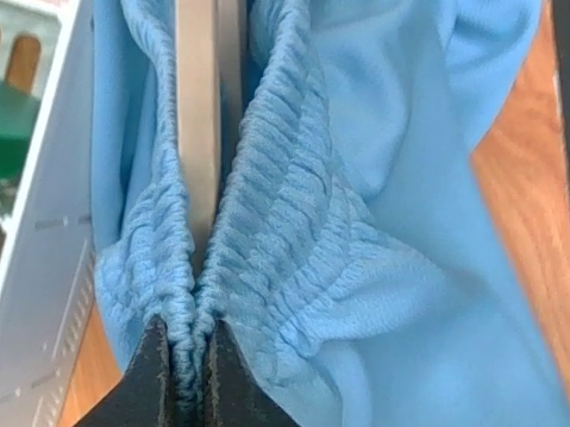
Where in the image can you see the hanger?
(205, 25)

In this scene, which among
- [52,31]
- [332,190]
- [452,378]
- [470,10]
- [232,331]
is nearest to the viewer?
[232,331]

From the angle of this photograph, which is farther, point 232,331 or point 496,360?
point 496,360

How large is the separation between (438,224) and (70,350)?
7.42 inches

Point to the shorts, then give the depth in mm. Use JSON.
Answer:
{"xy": [355, 257], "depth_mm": 184}

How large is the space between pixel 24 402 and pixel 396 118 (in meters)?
0.21

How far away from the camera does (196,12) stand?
139 millimetres

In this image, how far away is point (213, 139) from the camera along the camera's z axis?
5.54 inches

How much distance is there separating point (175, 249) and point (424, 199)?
175 millimetres

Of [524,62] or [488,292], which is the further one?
[524,62]

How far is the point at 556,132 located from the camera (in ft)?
1.07

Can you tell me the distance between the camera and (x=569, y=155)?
12.90 inches

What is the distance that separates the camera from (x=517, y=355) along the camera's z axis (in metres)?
0.30

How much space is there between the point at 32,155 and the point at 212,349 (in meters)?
0.18

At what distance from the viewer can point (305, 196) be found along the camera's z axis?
16.5cm

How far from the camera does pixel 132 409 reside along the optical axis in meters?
0.10

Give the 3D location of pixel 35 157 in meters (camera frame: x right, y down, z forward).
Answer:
(-0.092, -0.021, 0.277)

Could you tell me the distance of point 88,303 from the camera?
36.8 cm

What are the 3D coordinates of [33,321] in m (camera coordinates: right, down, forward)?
(-0.108, 0.046, 0.320)
